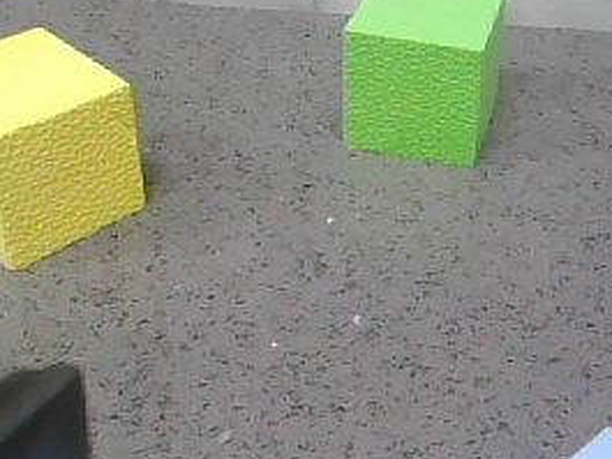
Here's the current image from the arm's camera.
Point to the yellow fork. can't see any yellow fork
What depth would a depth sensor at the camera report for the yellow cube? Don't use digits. forty-two centimetres
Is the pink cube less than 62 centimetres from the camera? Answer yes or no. can't see any pink cube
